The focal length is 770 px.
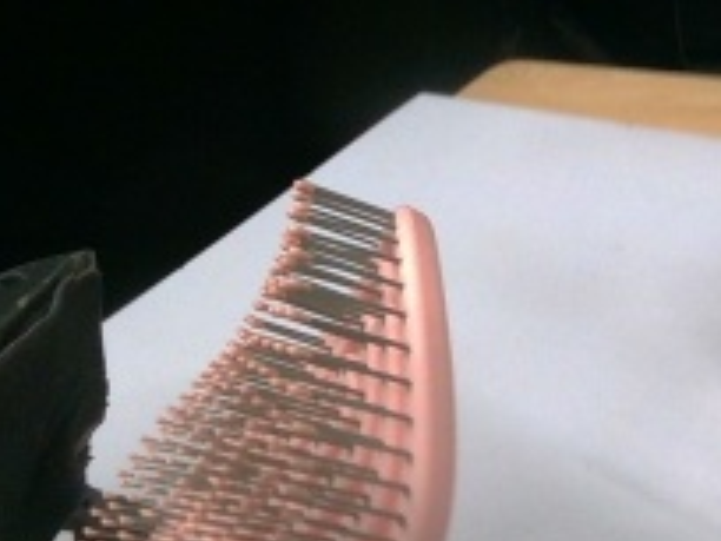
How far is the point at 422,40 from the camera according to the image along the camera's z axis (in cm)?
149.3

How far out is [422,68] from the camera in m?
1.516

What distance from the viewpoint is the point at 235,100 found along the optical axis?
4.224ft

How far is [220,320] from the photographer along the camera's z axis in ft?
1.553

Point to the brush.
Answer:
(341, 426)

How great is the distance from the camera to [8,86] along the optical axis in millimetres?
1058

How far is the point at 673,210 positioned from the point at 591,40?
122.2cm

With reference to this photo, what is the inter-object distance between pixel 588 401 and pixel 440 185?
215mm

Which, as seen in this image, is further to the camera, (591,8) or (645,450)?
(591,8)

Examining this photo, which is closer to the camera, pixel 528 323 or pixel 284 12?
pixel 528 323

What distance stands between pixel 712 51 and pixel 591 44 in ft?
0.870

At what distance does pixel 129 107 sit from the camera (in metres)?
1.176

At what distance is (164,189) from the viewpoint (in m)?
1.256

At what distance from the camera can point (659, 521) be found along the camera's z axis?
0.276m

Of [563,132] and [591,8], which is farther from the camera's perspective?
[591,8]

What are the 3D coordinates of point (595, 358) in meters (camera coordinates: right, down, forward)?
(0.104, 0.039, 0.345)

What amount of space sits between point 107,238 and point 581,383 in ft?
3.354

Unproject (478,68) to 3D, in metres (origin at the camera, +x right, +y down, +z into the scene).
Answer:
(0.247, -0.423, 1.605)
